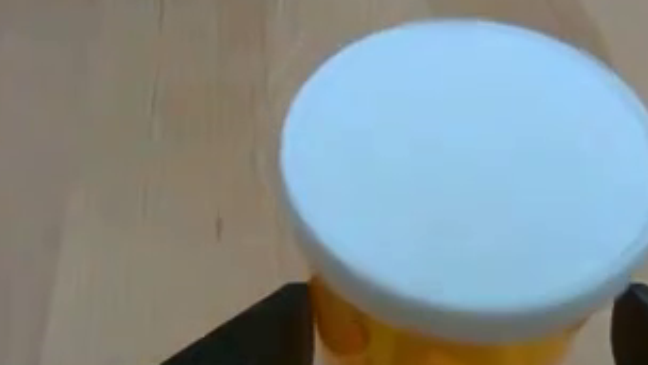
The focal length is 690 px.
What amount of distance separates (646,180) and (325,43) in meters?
0.130

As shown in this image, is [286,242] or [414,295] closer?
[414,295]

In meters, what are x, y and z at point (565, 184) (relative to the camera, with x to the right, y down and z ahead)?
(0.028, 0.000, 0.076)

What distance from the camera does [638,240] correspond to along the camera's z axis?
0.234ft

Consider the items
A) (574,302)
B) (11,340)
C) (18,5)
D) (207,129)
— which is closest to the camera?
(574,302)

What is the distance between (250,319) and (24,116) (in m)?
0.115

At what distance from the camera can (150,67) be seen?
19.1cm

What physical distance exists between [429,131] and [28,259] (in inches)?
4.18

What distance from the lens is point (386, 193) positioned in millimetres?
76

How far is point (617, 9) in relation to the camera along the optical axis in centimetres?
20.3

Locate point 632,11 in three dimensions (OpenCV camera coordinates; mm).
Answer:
(93, -52, 202)

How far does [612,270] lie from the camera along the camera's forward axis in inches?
2.73

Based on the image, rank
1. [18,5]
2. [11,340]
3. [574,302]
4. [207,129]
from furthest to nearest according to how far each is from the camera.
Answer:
[18,5] > [207,129] > [11,340] > [574,302]

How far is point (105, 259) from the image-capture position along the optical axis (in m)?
0.152

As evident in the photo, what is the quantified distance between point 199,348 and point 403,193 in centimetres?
3.0

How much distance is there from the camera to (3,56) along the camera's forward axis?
19.5cm

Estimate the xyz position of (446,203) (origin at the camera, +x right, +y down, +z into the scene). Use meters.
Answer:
(0.014, 0.002, 0.075)

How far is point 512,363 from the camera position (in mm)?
83

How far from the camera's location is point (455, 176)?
0.077 metres

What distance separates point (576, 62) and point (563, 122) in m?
0.011

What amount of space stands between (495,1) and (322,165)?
5.82 inches

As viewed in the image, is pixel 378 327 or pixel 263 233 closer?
pixel 378 327
